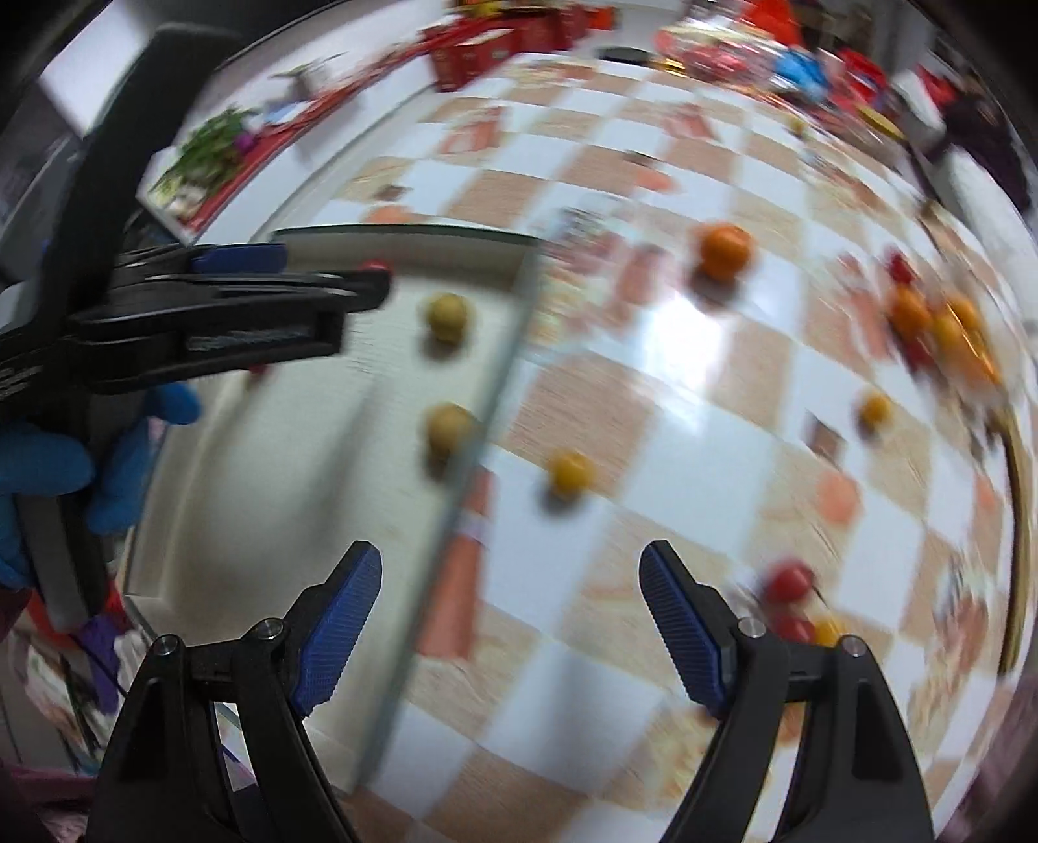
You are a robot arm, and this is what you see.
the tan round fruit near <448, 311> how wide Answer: It measures about 2.2 centimeters.
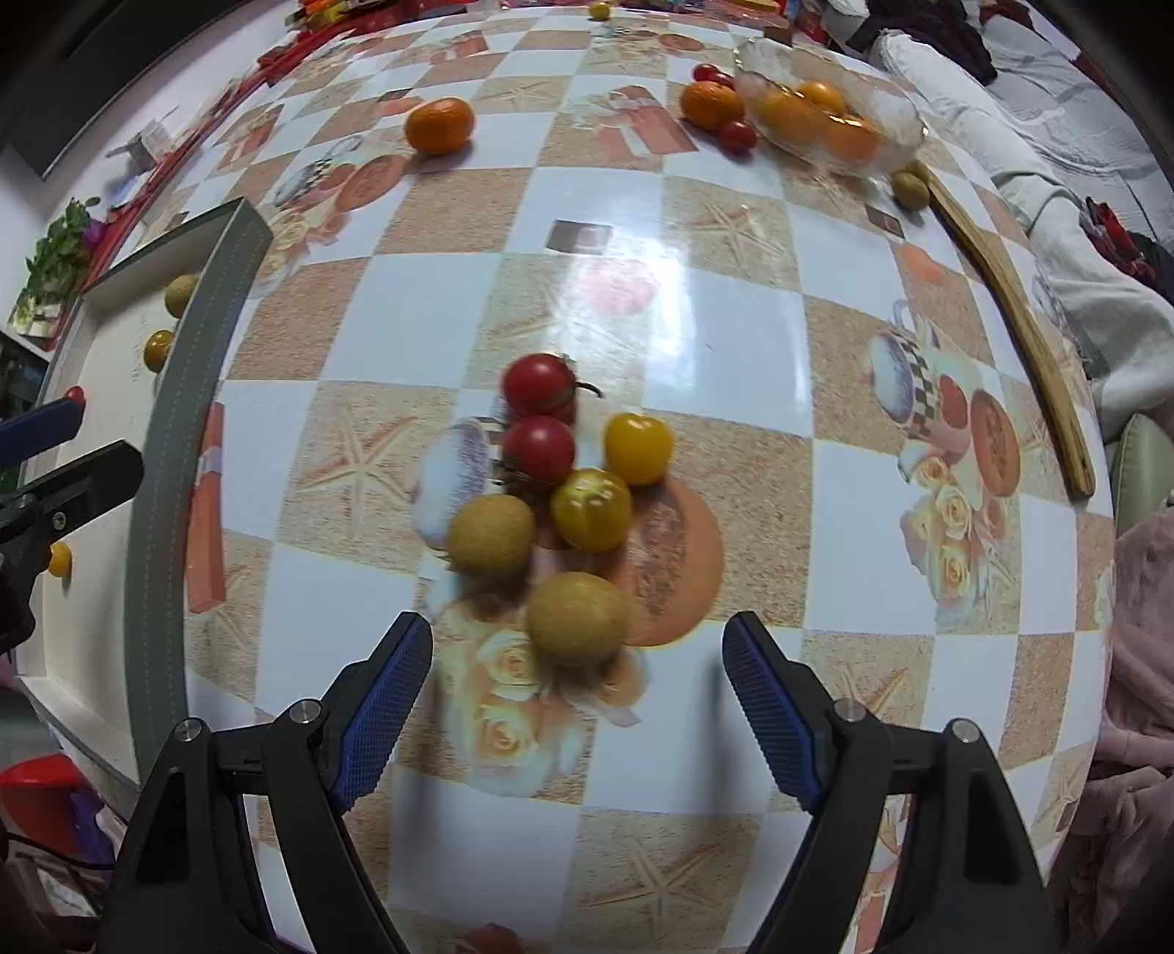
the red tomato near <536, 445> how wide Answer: It measures about 2.2 centimeters.
